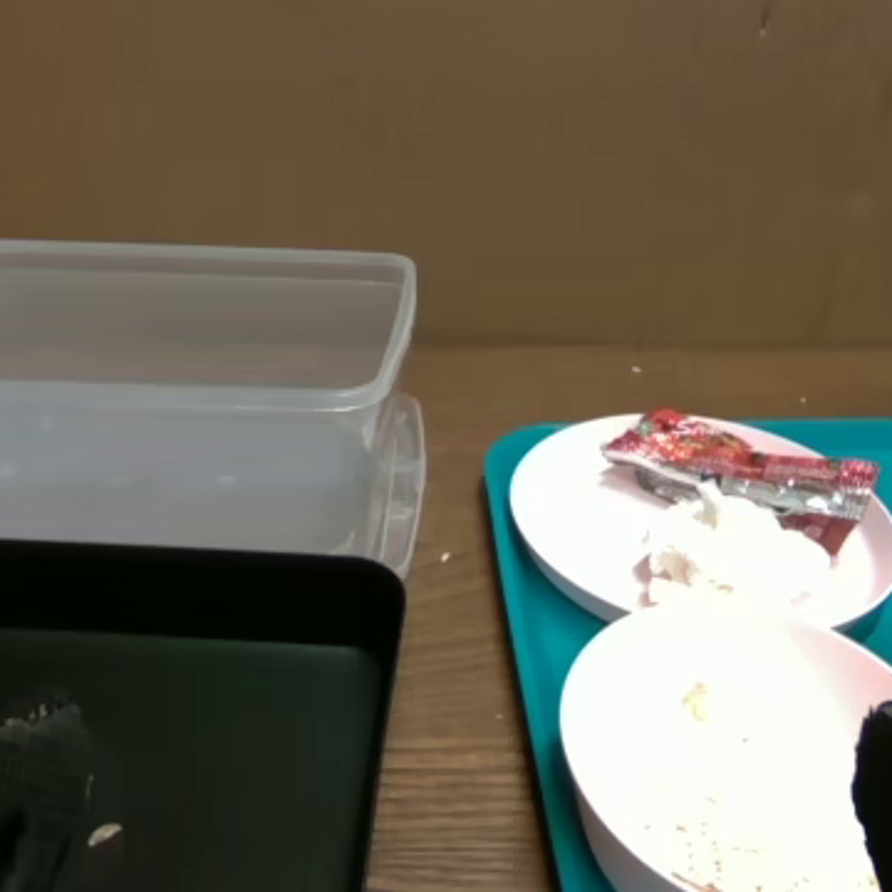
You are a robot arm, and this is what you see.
- Test item: indicate whether the wrapper seen at (734, 464) is located left or right of the gripper.
- Pretty sure it's right.
- The white bowl seen at (734, 747) is on the left or the right of the end effector?
- Right, judging by the image.
- Ignoring left-right and up-down, how far ahead of the fingers along the gripper's axis is the white bowl seen at (734, 747)?
- 0.136 m along the approach axis.
